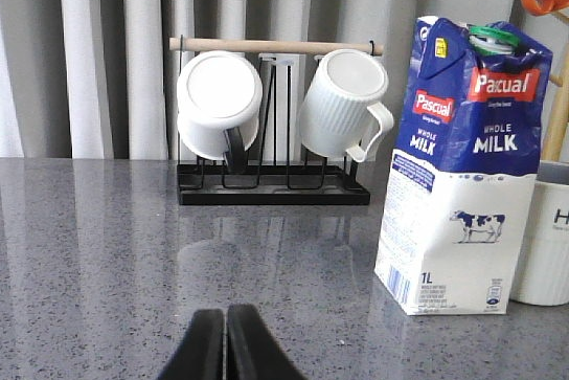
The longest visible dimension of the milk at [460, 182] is 19.4 centimeters.
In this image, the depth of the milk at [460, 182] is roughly 33.1 centimeters.
